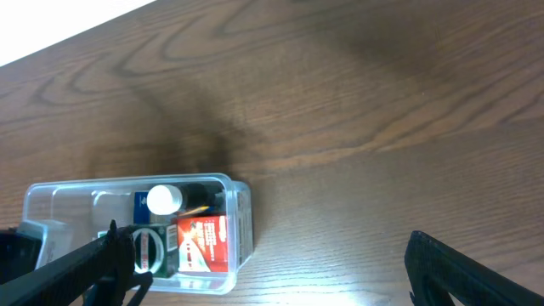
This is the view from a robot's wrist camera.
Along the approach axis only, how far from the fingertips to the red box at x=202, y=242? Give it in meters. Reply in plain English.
The approach depth from the fingertips to the red box at x=202, y=242 is about 0.188 meters.
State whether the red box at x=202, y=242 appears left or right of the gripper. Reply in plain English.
Compared with the jaws, the red box at x=202, y=242 is off to the left.
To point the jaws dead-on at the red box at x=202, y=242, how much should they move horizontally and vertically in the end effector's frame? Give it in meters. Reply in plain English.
The alignment correction needed for the red box at x=202, y=242 in the gripper's own frame is 0.083 meters to the left and 0.170 meters down.
